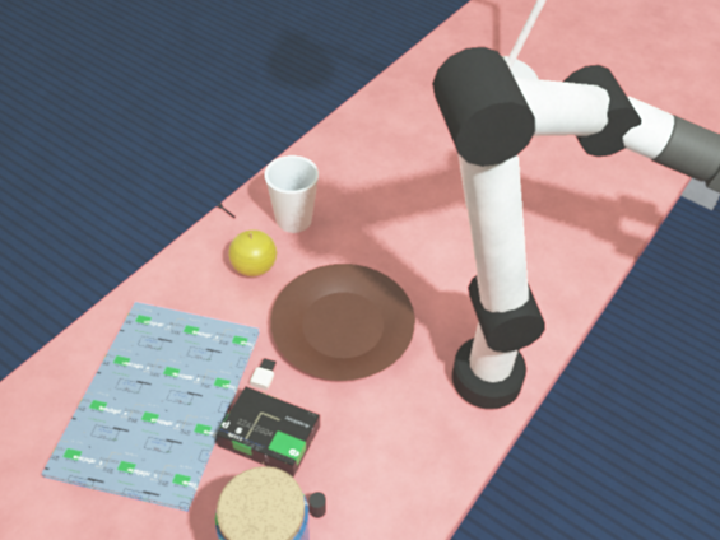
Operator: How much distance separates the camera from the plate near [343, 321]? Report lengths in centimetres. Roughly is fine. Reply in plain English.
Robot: It's about 101 cm away.
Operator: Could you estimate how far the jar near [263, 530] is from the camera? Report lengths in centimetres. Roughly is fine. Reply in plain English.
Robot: 73 cm.
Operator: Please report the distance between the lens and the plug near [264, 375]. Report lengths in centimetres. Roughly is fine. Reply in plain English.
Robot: The depth is 95 cm.
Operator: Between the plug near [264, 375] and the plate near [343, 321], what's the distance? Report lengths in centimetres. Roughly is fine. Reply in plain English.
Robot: Somewhere around 12 cm.
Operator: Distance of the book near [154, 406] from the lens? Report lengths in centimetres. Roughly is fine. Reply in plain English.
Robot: Around 93 cm.
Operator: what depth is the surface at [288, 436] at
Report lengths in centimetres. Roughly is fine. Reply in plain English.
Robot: That's 89 cm.
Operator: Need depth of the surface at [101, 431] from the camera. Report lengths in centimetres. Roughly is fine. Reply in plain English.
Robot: About 91 cm from the camera.
